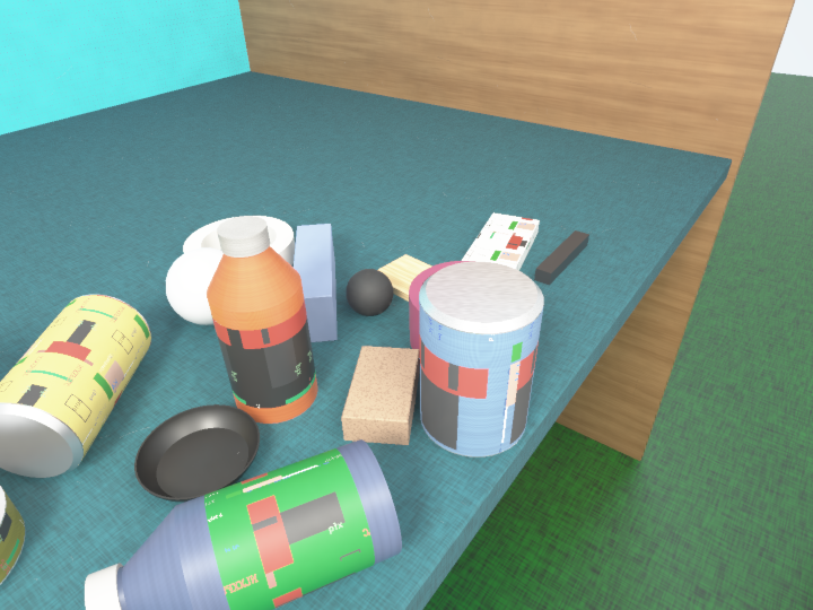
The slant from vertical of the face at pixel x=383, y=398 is 90 degrees.
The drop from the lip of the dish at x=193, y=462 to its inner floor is 1.3 cm.
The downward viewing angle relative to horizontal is 35 degrees.
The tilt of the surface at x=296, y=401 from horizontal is 89 degrees.
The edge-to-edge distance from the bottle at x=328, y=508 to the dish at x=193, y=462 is 2.6 cm.
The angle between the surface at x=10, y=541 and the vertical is 0 degrees.
